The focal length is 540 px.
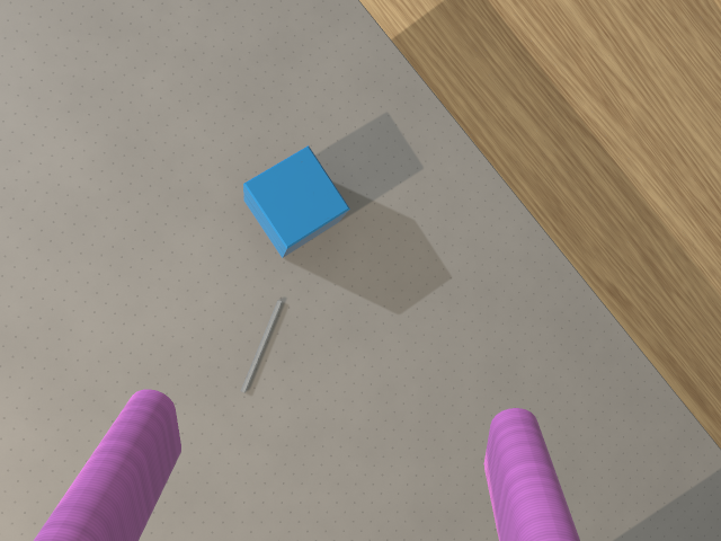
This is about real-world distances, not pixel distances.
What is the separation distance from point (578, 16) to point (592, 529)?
1397mm

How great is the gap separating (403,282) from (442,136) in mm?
134

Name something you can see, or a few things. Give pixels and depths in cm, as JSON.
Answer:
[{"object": "block", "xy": [294, 201], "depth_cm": 38.4}]

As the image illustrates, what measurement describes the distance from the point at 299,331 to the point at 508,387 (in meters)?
0.188

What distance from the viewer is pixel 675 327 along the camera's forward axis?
1412 mm

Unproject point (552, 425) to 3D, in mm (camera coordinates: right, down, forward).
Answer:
(168, 136, 467)

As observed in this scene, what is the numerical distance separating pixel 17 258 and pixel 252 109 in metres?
0.209

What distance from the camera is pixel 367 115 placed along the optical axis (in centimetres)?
46.0

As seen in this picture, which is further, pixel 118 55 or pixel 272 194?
pixel 118 55

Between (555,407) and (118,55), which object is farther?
(555,407)

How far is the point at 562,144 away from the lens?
1.397 metres

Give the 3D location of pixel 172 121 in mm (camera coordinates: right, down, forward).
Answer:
(-149, -118, 427)

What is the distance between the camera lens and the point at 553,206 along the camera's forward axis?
137.4 centimetres

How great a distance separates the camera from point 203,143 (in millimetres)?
430

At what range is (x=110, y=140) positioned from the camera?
416 millimetres

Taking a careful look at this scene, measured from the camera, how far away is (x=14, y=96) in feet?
1.328

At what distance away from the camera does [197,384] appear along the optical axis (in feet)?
1.348

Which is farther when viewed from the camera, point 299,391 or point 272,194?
point 299,391
